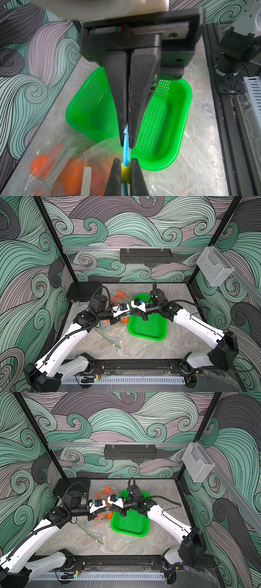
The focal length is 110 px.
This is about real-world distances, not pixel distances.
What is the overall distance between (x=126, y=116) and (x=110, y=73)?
3.8cm

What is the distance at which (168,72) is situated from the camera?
0.129 meters

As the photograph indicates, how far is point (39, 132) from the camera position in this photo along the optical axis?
48.1cm

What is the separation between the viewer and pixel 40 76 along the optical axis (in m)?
0.529

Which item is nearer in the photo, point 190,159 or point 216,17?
point 190,159

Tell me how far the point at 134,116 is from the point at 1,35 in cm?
62.9

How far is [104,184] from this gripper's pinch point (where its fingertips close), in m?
0.256

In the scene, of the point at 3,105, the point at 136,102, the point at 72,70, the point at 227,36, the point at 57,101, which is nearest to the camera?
the point at 136,102

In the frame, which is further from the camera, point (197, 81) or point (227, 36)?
point (197, 81)

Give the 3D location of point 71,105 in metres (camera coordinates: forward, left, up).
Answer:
(0.391, 0.216, -0.026)

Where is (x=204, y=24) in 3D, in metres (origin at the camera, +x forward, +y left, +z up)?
(0.084, -0.053, 0.050)

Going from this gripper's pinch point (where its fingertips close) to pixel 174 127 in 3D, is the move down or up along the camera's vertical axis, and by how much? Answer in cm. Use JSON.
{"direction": "down", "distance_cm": 2.3}

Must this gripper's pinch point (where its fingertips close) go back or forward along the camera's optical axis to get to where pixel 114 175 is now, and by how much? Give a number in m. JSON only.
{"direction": "back", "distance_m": 0.022}

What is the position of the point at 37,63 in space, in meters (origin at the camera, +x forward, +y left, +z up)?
(0.512, 0.457, 0.157)

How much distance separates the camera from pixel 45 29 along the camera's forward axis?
1.765ft

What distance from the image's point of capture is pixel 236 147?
0.309 m

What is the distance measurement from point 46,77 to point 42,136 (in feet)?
0.912

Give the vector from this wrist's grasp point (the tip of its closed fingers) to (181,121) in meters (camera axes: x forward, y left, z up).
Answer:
(0.182, -0.130, -0.002)

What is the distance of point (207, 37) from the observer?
54.4cm

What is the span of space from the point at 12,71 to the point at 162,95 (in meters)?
0.616

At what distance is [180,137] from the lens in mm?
260

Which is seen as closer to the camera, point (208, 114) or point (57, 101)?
point (208, 114)

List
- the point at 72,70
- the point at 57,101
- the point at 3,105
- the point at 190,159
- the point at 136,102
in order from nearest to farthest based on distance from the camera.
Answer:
the point at 136,102 → the point at 190,159 → the point at 3,105 → the point at 57,101 → the point at 72,70

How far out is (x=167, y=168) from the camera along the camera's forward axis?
1.034 ft

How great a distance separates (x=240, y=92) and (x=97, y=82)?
505 mm

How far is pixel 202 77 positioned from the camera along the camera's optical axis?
0.439 meters

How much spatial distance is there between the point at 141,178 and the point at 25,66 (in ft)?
2.135
